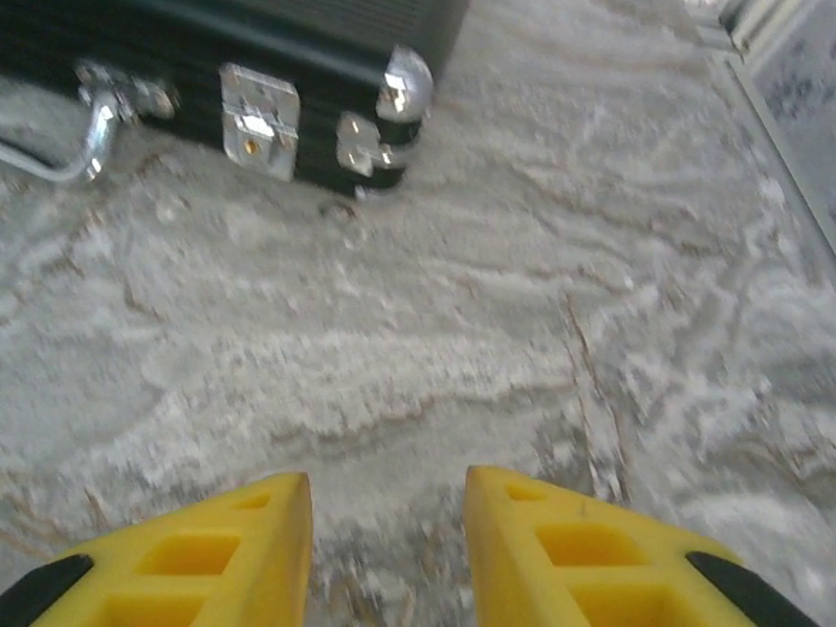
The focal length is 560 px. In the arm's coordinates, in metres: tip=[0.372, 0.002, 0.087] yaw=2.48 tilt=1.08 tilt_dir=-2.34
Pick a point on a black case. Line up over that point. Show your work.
Black case: pixel (212, 31)
Going straight down, the gripper lands at: (338, 568)
Offset right in the image ≈ -0.053 m
Offset up in the image ≈ 0.139 m
Image right, in the arm's axes = (cos(yaw), sin(yaw)) = (cos(2.48), sin(2.48)) = (-0.789, 0.614)
Image up, in the arm's axes = (-sin(yaw), cos(yaw)) = (-0.614, -0.789)
Move = offset right × image right + offset up × image up = -0.053 × (-0.789, 0.614) + 0.139 × (-0.614, -0.789) = (-0.044, -0.142) m
Goal = tip + move = (0.372, 0.002) + (-0.044, -0.142) = (0.328, -0.140) m
Length of the move = √((-0.044)² + (-0.142)²) = 0.149 m
Lined up before moving (within 0.02 m)? 0.149 ≥ 0.02, so no
